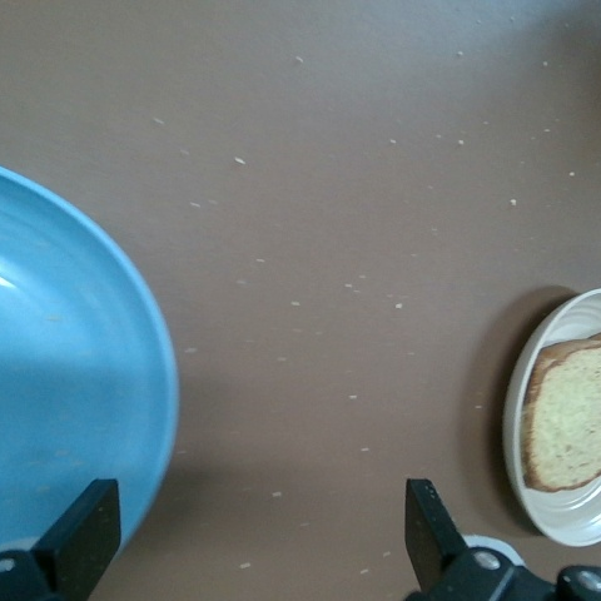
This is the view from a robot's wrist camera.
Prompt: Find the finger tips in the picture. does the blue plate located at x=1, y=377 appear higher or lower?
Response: higher

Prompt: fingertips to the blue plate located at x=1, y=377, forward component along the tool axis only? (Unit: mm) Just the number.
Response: 39

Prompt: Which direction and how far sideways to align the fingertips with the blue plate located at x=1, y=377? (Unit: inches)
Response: left: 4.4

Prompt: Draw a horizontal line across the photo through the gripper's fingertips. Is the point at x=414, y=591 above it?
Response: no

